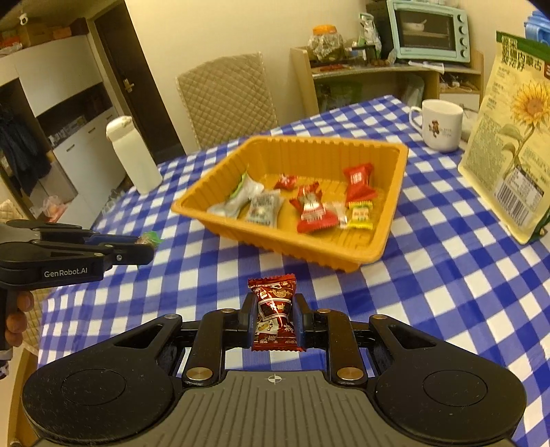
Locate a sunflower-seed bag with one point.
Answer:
(516, 148)

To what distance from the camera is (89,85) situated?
188.3 cm

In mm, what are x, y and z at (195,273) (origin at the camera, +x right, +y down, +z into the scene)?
(-104, 46, 326)

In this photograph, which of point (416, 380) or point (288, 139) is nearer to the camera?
point (416, 380)

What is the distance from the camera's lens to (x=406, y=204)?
12.70 inches

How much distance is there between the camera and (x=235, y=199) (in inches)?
14.95

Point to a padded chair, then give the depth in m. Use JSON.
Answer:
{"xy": [227, 100], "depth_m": 1.099}

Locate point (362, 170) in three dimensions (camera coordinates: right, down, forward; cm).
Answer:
(12.5, -9.6, 34.1)

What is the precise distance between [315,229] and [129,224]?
0.373 metres

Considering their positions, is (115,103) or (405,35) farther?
(115,103)

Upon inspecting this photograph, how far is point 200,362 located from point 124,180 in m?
3.026

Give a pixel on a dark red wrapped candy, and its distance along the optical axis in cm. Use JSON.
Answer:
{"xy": [274, 309], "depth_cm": 13.6}

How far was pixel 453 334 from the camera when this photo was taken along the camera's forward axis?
18.9cm

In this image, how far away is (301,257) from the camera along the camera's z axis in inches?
11.57

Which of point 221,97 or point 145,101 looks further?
point 145,101

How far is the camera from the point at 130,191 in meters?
0.582

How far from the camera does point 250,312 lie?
0.100 meters

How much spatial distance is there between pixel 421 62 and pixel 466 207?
3.225 feet

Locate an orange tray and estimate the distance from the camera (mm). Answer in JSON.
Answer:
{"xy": [375, 251], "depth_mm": 202}

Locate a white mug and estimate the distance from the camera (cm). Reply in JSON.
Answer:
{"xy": [442, 126], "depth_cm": 35.3}

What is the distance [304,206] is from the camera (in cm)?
31.9

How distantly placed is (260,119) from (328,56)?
46.1 cm
